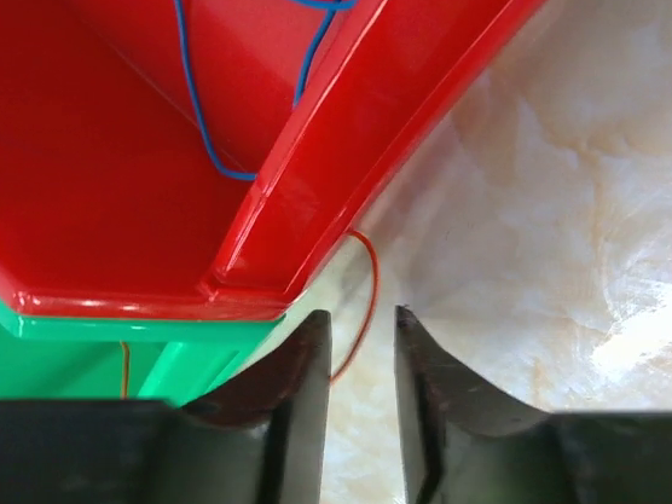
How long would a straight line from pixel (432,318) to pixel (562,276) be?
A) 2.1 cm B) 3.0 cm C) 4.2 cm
C

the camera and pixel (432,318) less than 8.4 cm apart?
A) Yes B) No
B

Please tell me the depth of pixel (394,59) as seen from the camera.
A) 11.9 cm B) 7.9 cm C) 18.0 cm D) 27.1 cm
B

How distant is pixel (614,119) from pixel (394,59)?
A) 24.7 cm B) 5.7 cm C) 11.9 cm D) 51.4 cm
B

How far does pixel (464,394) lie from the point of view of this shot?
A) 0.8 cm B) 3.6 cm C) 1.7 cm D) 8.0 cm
D

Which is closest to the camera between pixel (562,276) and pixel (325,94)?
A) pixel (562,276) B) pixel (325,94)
B

